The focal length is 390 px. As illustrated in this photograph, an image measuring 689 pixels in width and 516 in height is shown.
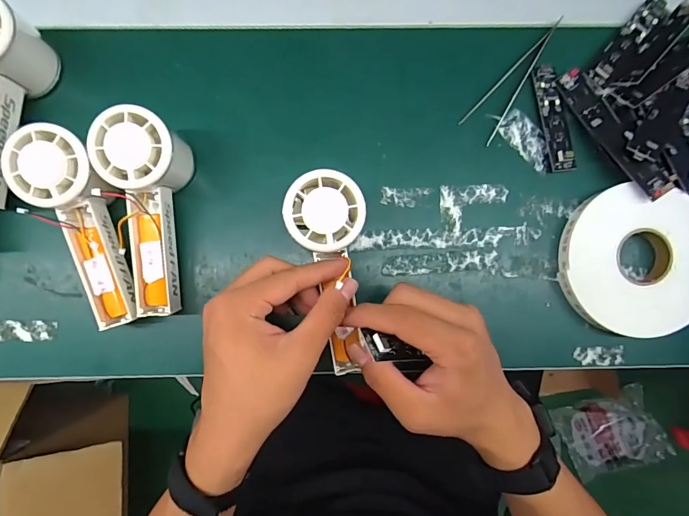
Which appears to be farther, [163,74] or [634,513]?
[634,513]

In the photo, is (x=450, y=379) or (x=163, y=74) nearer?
(x=450, y=379)

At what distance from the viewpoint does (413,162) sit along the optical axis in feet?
1.113

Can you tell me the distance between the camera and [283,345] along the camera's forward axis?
24.1cm

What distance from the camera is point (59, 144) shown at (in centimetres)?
26.9

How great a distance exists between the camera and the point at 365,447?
47.2 cm

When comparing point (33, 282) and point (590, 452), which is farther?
point (590, 452)

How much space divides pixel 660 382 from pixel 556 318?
3.451 feet

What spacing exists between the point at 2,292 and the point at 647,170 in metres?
0.544

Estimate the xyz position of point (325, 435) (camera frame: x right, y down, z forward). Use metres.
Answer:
(-0.024, 0.222, 0.477)

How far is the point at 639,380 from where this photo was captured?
109.4 centimetres

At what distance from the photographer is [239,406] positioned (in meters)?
0.231

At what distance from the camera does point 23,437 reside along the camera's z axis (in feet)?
2.346

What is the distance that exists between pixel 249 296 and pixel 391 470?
0.339 meters

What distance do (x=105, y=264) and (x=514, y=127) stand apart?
0.354 metres

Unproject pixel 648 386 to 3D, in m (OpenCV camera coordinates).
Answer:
(0.848, 0.361, 1.093)

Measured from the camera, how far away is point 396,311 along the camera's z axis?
262mm

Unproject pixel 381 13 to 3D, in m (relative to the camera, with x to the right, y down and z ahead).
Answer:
(0.032, -0.213, 0.350)

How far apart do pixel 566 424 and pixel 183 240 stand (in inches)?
47.03

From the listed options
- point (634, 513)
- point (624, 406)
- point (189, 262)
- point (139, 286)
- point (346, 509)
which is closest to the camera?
point (139, 286)

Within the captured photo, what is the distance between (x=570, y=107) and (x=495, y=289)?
167 millimetres

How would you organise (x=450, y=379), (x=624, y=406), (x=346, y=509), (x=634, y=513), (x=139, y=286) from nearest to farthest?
(x=450, y=379) < (x=139, y=286) < (x=346, y=509) < (x=624, y=406) < (x=634, y=513)

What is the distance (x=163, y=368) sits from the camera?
1.052 ft
